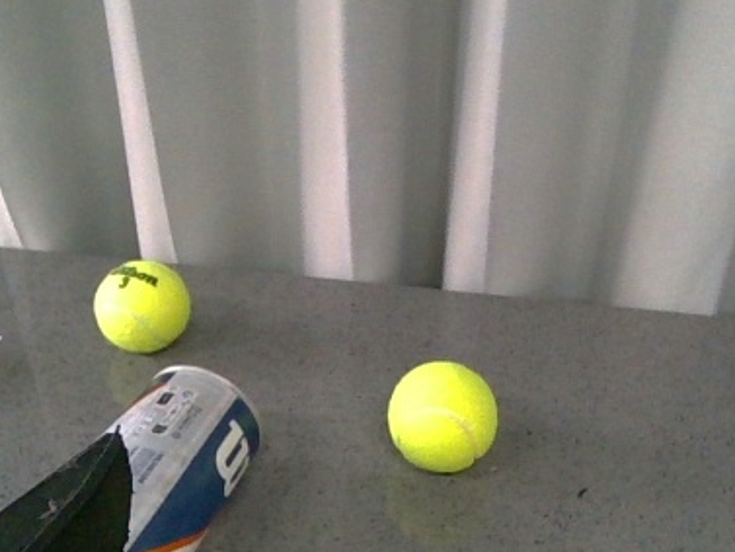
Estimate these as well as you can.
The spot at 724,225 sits 62.0 cm from the camera.
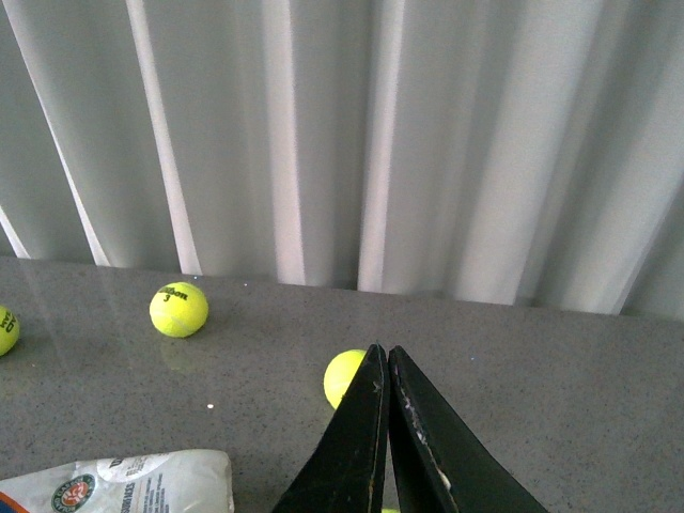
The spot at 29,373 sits 48.6 cm from the camera.
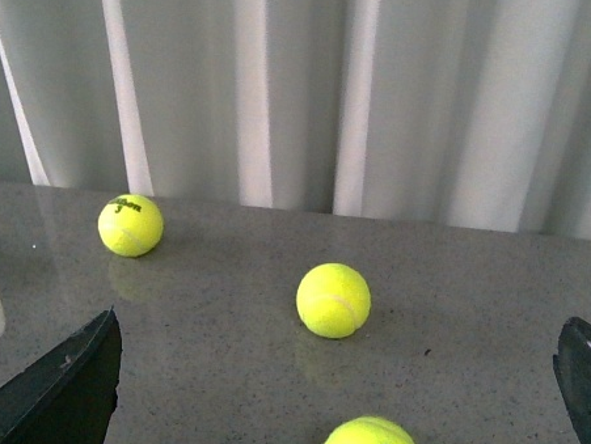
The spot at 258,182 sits 67.5 cm from the camera.
